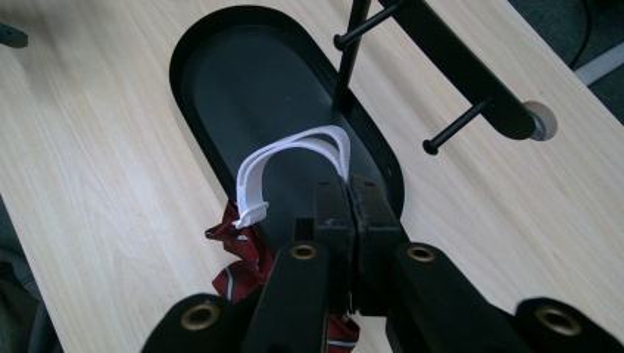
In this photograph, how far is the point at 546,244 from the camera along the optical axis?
32.1 cm

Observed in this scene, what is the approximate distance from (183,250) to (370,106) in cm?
24.2

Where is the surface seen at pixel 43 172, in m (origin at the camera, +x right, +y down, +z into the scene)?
(-0.266, -0.003, 0.314)

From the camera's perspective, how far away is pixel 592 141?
355 mm

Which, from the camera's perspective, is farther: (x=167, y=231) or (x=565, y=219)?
(x=565, y=219)

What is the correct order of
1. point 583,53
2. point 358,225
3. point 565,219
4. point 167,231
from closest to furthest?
1. point 358,225
2. point 167,231
3. point 565,219
4. point 583,53

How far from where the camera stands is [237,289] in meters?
0.278

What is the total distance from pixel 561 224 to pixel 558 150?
0.270 feet

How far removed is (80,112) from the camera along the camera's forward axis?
0.333 metres

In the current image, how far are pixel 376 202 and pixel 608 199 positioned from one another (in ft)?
1.277

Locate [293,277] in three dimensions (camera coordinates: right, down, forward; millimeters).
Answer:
(-4, 20, 63)

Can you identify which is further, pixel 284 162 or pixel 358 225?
pixel 284 162

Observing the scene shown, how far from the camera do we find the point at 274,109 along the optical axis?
0.344m

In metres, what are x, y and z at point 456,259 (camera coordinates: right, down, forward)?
(0.142, 0.082, 0.312)

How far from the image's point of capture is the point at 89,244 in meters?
0.298

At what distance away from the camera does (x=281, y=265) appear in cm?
6.6

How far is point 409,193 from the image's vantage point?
32.8 centimetres

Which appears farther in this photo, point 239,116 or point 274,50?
point 274,50

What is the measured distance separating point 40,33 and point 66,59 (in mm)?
48

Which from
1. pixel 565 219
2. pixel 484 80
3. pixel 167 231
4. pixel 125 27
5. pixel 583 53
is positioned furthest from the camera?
pixel 583 53

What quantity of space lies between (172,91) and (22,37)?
138mm

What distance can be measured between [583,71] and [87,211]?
1467 mm

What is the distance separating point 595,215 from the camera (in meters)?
0.332
